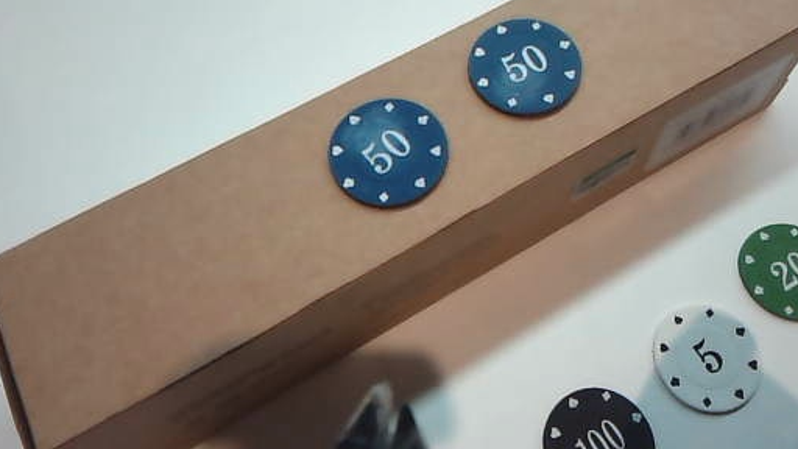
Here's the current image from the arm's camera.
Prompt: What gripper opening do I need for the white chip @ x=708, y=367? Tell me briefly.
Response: That'd be about 38 millimeters.

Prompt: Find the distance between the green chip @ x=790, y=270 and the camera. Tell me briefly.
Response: Looks like 277 millimeters.

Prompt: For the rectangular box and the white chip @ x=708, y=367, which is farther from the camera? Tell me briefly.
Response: That would be the white chip.

